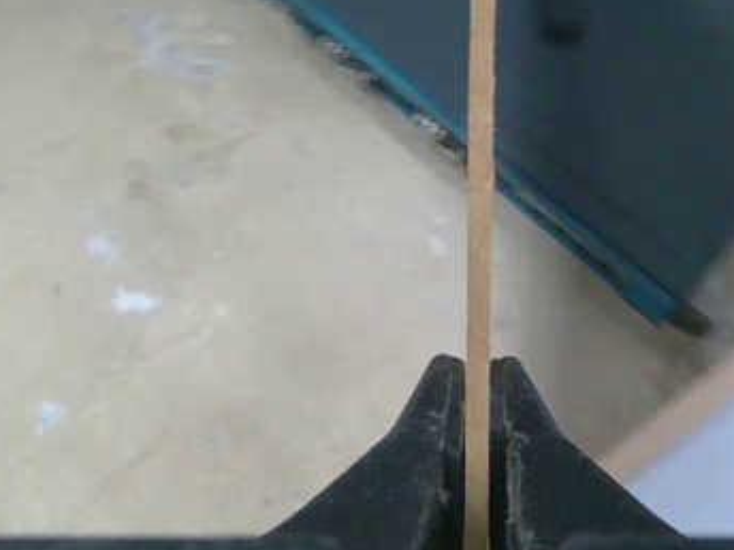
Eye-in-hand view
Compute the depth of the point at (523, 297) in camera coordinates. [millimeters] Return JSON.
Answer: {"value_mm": 463}
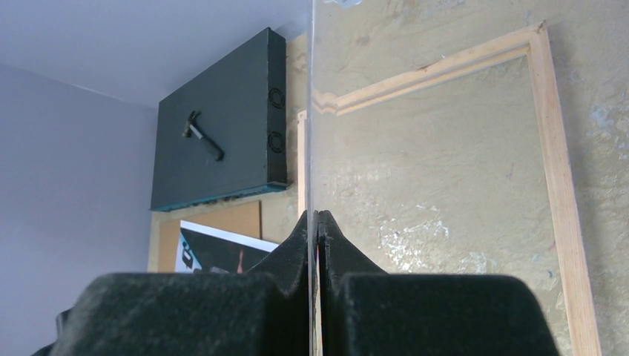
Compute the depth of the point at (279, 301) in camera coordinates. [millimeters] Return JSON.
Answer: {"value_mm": 43}
